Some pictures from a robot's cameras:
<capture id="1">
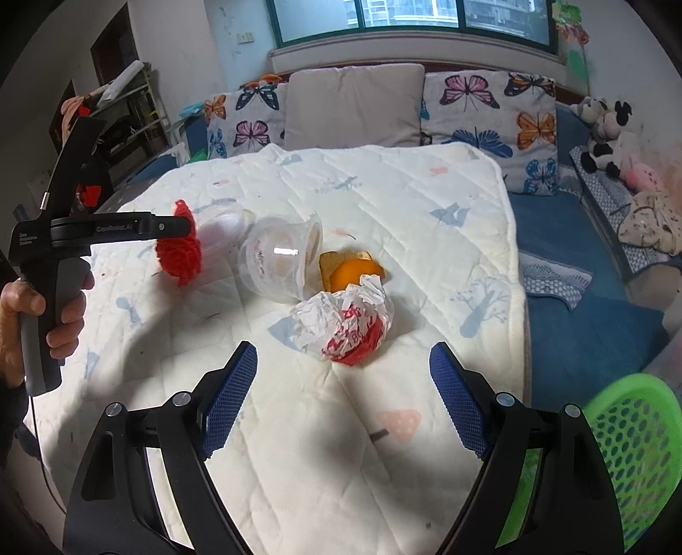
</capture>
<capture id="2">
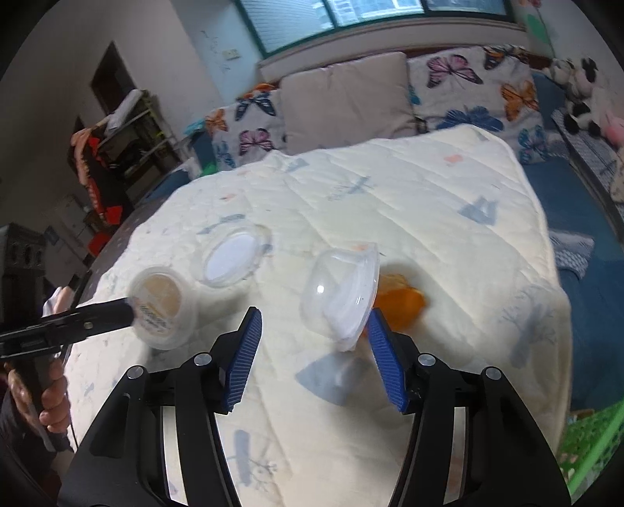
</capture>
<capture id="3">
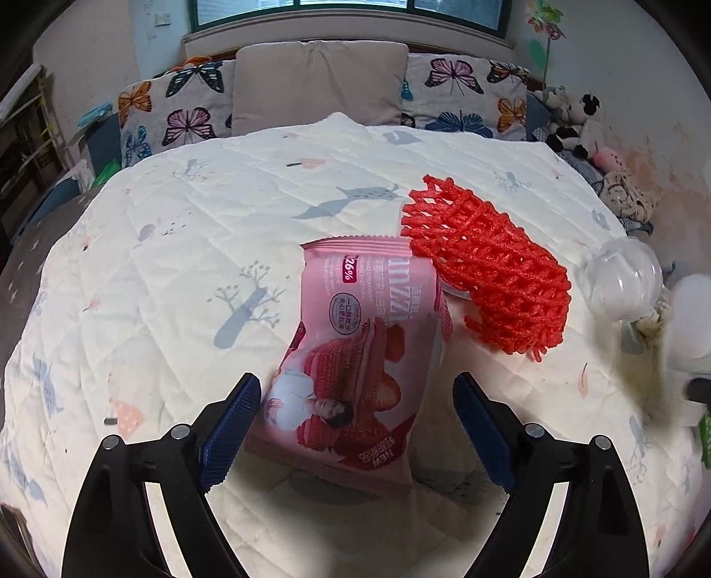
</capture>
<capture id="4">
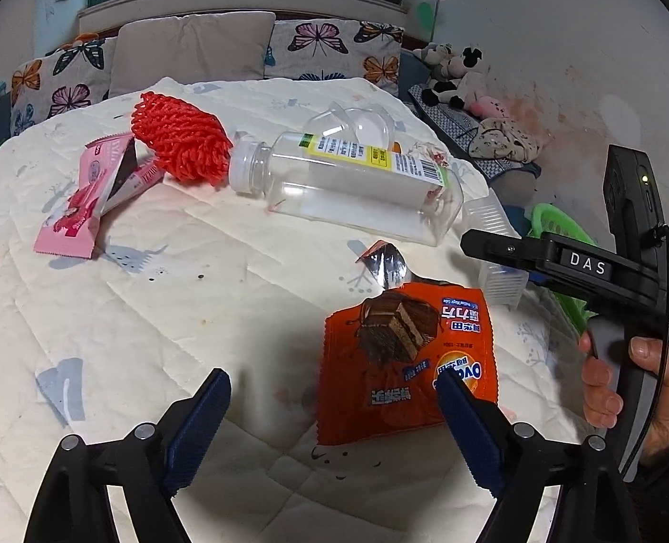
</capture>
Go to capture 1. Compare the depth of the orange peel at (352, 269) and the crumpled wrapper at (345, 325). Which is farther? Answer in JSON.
{"value": "orange peel"}
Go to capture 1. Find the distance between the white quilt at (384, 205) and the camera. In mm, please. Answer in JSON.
{"value_mm": 288}
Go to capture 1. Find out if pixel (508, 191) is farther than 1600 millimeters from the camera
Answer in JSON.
{"value": false}
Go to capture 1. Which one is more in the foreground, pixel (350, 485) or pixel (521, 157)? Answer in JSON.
{"value": "pixel (350, 485)"}
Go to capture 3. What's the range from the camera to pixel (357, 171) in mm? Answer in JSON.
{"value_mm": 240}
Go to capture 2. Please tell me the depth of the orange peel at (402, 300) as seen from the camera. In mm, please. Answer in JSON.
{"value_mm": 141}
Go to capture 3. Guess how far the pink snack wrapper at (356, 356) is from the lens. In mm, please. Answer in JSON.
{"value_mm": 117}
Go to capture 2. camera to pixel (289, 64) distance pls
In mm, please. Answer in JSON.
{"value_mm": 1428}
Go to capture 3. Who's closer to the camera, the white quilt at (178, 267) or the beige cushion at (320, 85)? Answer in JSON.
{"value": "white quilt"}
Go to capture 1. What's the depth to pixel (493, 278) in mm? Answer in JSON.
{"value_mm": 197}
